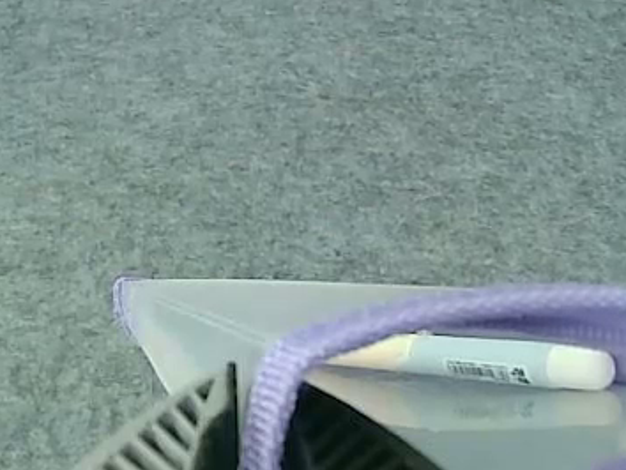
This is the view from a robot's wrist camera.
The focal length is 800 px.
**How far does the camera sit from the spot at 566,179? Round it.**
0.40 m.

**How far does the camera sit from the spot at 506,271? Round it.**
0.36 m.

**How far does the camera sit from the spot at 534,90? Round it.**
0.44 m.

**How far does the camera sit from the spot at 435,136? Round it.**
0.41 m.

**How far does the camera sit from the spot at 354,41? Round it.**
0.46 m.

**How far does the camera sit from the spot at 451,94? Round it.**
0.43 m.

